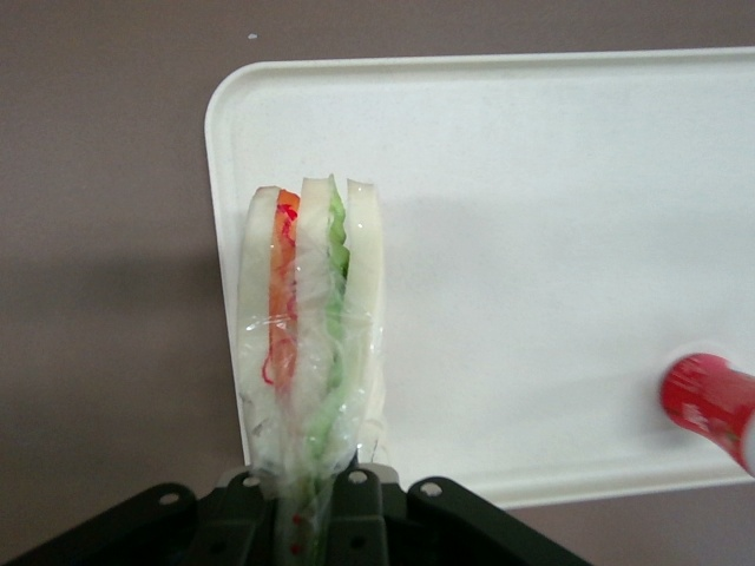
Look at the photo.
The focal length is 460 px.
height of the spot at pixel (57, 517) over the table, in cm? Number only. 0.0
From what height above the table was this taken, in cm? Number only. 27.0
